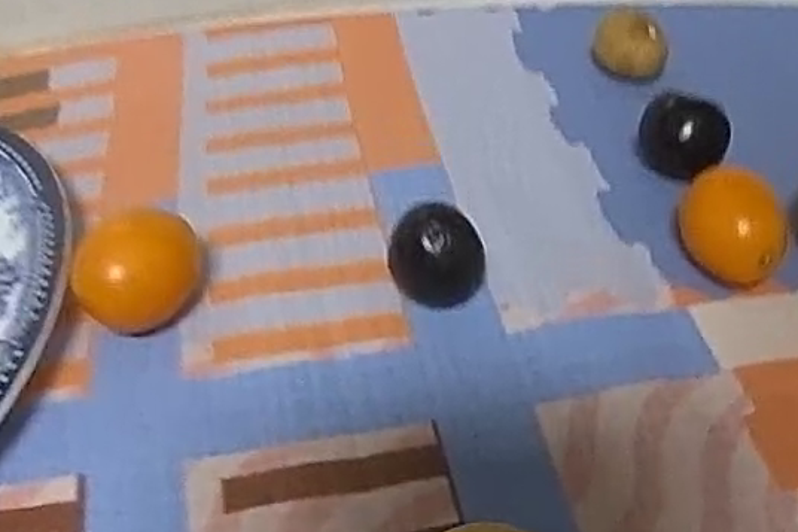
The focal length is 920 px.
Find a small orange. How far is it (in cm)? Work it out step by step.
Location: (136, 267)
Opposite edges: (136, 210), (136, 334)
Size in pixels = 334 − 210 = 124 px
Actual size ≈ 3.2 cm
Depth = focal length × actual size / size in pixels = 920 × 3.2 / 124 = 23.7 cm
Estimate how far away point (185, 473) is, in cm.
20.6
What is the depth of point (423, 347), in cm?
23.9
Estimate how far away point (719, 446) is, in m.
0.220
